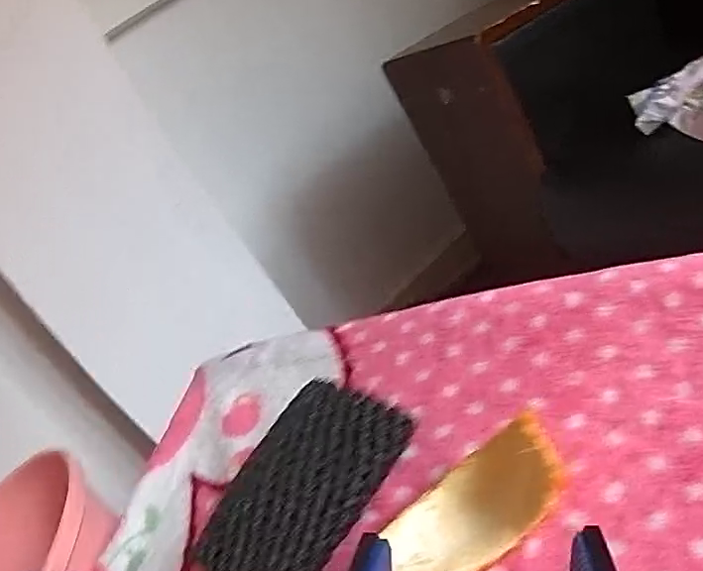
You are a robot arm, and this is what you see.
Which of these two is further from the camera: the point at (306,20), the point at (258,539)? point at (306,20)
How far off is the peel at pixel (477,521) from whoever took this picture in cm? 18.9
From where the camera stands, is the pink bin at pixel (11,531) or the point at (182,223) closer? pink bin at pixel (11,531)
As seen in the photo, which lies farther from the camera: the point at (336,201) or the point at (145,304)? point at (336,201)
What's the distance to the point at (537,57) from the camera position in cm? 69.2
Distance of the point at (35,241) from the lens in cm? 70.2
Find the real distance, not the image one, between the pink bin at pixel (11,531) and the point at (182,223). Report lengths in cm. 46.4
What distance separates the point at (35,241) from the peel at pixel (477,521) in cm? 69.5
